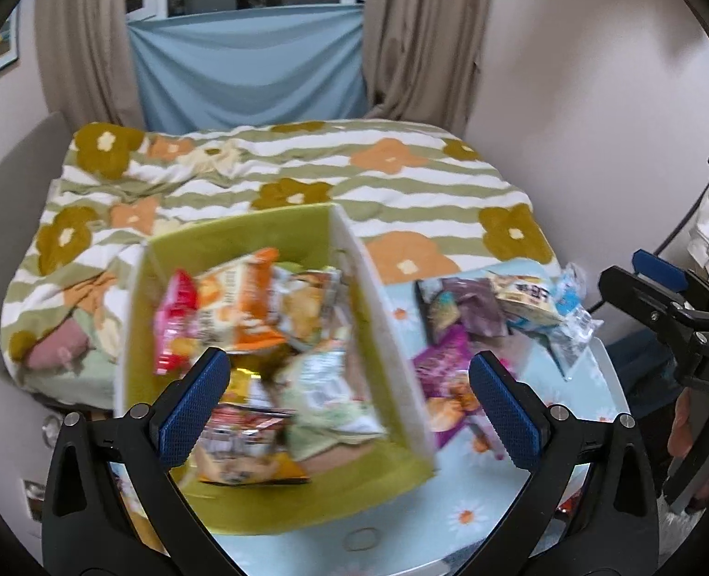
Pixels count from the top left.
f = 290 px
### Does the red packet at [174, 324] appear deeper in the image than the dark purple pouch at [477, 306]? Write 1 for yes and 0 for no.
0

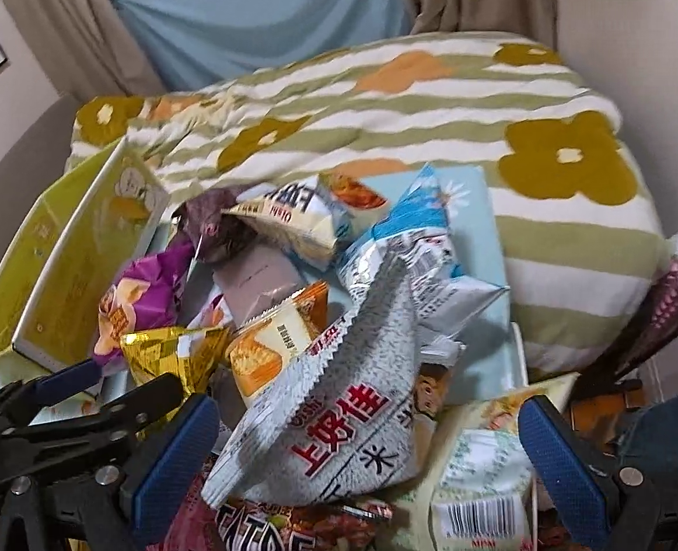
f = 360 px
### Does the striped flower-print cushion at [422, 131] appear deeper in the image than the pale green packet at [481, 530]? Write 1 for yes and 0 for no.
1

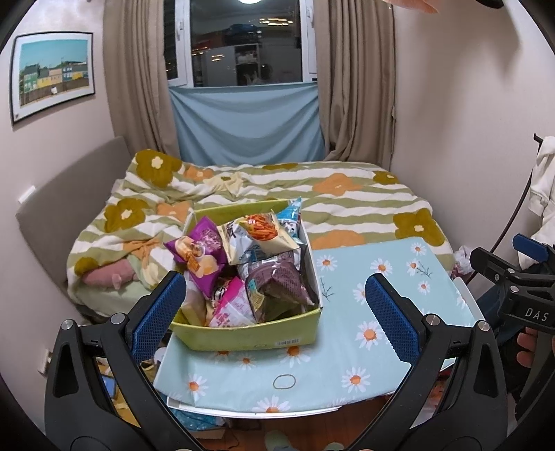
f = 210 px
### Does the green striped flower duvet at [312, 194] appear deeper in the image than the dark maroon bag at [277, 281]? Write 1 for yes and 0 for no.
1

